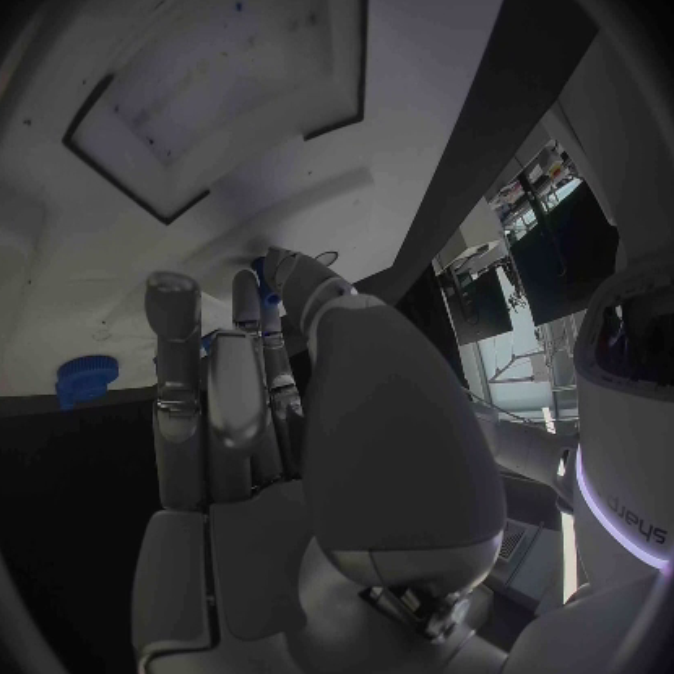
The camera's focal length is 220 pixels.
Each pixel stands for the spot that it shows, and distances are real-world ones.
Operator: How far would I have to move to get from pixel (429, 137) to pixel (127, 283) in a straight line?
Robot: 0.170 metres
Operator: In this picture, how far from the camera is pixel (393, 127)?
Robot: 0.080 metres
Operator: Along the viewing direction, how far away is pixel (465, 333)?
Robot: 1.642 metres
Operator: Quick one: depth of pixel (429, 137)?
Robot: 0.092 metres
Operator: I'd like the distance from the camera to pixel (127, 283).
Robot: 0.080 metres
